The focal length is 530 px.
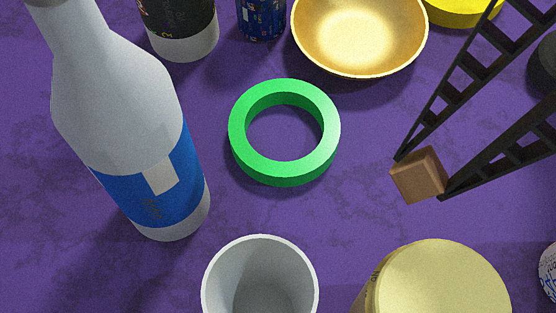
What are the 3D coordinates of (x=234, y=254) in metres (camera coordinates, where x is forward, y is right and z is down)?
(0.392, -0.032, 0.072)

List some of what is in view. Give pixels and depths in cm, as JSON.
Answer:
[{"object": "block", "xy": [419, 175], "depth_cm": 29.0}, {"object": "bowl", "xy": [360, 35], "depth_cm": 57.5}]

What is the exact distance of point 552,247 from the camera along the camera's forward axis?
45.2 cm

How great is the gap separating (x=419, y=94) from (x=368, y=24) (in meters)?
0.098

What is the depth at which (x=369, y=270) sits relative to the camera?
469 mm

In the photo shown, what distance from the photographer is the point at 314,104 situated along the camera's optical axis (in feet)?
1.690

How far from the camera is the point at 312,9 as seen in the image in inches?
22.66

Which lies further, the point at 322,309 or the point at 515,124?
the point at 322,309

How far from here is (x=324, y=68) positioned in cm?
51.9

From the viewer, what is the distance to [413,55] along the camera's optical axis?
1.725 feet

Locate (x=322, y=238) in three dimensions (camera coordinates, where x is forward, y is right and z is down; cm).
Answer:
(48.2, 4.1, 7.4)

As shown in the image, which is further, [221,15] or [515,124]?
[221,15]

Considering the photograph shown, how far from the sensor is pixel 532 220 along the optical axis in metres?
0.488

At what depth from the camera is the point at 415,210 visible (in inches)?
19.39

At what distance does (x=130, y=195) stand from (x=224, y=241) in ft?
0.418

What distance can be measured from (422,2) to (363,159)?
193mm

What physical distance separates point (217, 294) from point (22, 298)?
7.44 inches
